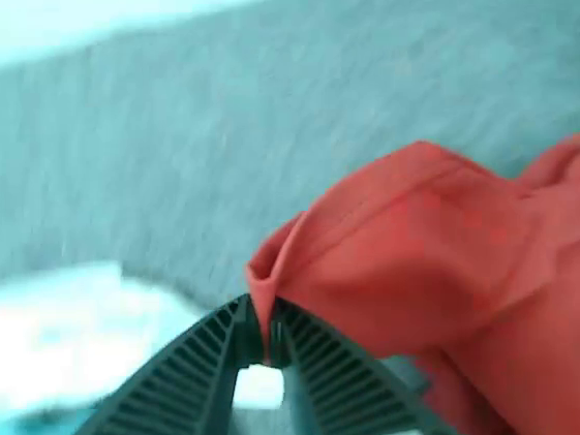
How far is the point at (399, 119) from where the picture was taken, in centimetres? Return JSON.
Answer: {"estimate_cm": 31.5}
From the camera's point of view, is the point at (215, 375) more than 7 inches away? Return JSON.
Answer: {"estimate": false}
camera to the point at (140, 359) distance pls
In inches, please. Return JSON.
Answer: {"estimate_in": 8.9}
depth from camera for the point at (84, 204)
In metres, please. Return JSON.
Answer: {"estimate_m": 0.320}
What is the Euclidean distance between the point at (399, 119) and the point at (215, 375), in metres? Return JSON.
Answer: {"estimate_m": 0.256}
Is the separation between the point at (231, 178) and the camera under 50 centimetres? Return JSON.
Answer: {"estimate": true}
